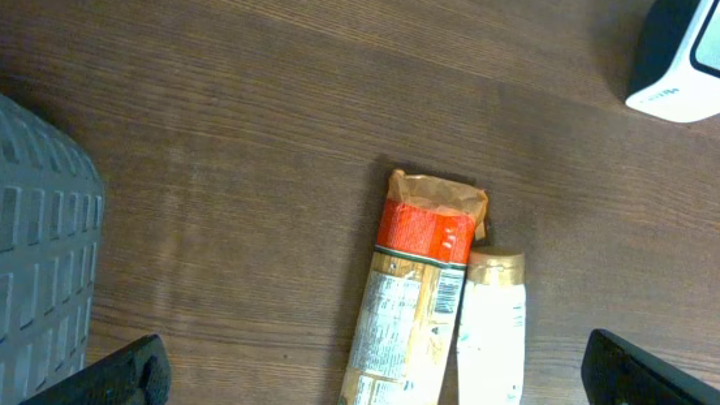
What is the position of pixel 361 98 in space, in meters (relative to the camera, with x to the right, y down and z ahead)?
(0.002, -0.091, 0.371)

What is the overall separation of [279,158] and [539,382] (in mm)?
328

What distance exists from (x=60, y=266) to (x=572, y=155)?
423mm

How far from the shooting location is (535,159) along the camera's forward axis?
40.3 cm

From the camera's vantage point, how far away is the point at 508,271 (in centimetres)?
35.1

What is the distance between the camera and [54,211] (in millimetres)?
225

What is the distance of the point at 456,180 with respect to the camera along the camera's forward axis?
1.274ft

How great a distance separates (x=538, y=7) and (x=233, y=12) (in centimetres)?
28.4

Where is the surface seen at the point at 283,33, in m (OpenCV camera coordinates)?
(-0.064, -0.142, 0.359)

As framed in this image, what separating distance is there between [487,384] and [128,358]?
0.35 metres

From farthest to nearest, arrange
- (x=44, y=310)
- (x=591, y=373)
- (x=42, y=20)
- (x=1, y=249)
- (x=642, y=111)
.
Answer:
(x=642, y=111)
(x=42, y=20)
(x=44, y=310)
(x=1, y=249)
(x=591, y=373)

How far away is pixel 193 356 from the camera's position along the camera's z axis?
1.131 ft

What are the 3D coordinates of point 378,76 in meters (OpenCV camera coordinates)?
(0.016, -0.111, 0.374)

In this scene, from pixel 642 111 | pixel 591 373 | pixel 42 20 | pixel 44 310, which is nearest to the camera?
pixel 591 373

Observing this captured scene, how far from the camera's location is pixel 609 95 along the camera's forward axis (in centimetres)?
41.9

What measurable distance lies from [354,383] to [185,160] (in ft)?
0.74

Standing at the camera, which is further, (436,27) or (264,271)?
(436,27)

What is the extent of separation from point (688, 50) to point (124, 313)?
521mm

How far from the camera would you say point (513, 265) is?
13.95 inches

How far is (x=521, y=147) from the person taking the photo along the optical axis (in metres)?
0.40

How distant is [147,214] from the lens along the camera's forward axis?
0.34 metres
